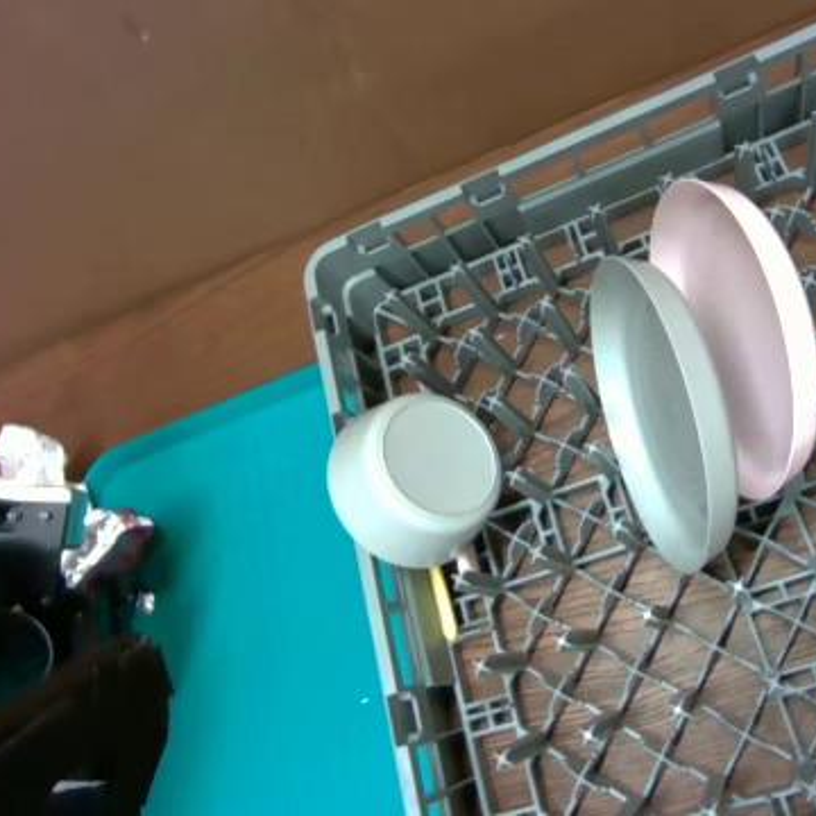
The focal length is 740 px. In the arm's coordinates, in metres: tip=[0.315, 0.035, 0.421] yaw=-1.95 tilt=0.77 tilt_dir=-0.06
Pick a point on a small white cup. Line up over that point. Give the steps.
Small white cup: pixel (413, 468)
Spot straight below the gripper: (698, 637)
Error right in the image ~ -0.162 m
Error up in the image ~ 0.101 m
Image right, in the arm's axes = (cos(yaw), sin(yaw)) = (cos(-1.95), sin(-1.95)) = (-0.370, -0.929)
Image up, in the arm's axes = (-sin(yaw), cos(yaw)) = (0.929, -0.370)
Move = error right * image right + error up * image up = -0.162 * (-0.370, -0.929) + 0.101 * (0.929, -0.370) = (0.154, 0.113) m
Goal = tip + move = (0.315, 0.035) + (0.154, 0.113) = (0.469, 0.148) m
Distance to move = sqrt(0.154**2 + 0.113**2) = 0.191 m
Lined up before the move (within 0.02 m)? 0.191 >= 0.02, so no
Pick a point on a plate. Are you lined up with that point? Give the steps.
Plate: pixel (721, 252)
Spot straight below the gripper: (698, 637)
Error right in the image ~ 0.034 m
Error up in the image ~ 0.213 m
Image right, in the arm's axes = (cos(yaw), sin(yaw)) = (cos(-1.95), sin(-1.95)) = (-0.370, -0.929)
Image up, in the arm's axes = (-sin(yaw), cos(yaw)) = (0.929, -0.370)
Move = error right * image right + error up * image up = 0.034 * (-0.370, -0.929) + 0.213 * (0.929, -0.370) = (0.185, -0.110) m
Goal = tip + move = (0.315, 0.035) + (0.185, -0.110) = (0.500, -0.075) m
Distance to move = sqrt(0.185**2 + (-0.110)**2) = 0.215 m
Lined up (within 0.02 m)? 0.215 >= 0.02, so no
